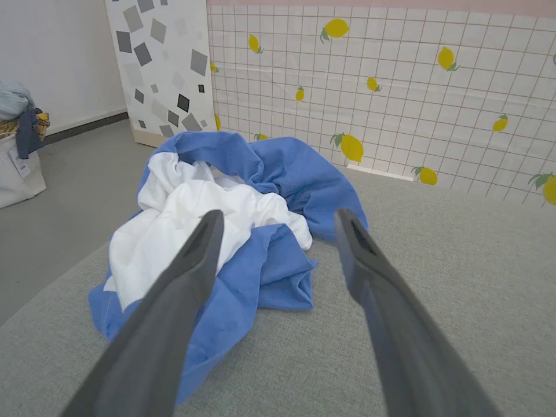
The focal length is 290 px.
How much farther from the viewer is the spot at (357, 127) than the spot at (233, 246)? Measure in cm. Roughly is fine.

The offset in depth of the spot at (357, 127) relative to the spot at (233, 246) is 71 cm.

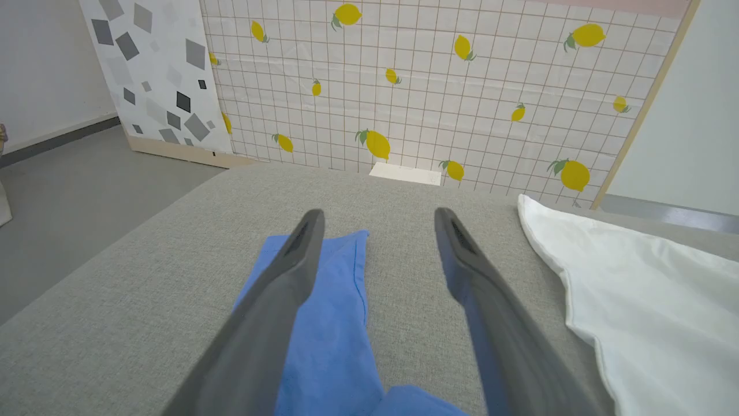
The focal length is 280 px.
How much farther from the viewer is the spot at (193, 153) than the lemon-patterned grid wall @ (433, 86)? Measure in cm. Roughly is fine.

The offset in depth of the spot at (193, 153) relative to the lemon-patterned grid wall @ (433, 86) is 39 cm.

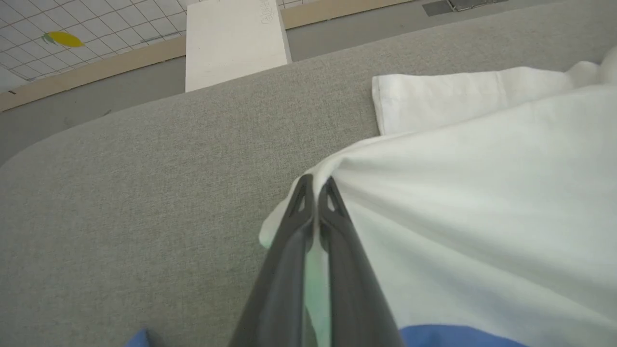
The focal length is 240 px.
How much farther from the viewer is the spot at (185, 123) than the spot at (245, 241)? Measure in cm. Roughly is fine.

The offset in depth of the spot at (185, 123) relative to the spot at (245, 241) is 5 cm.

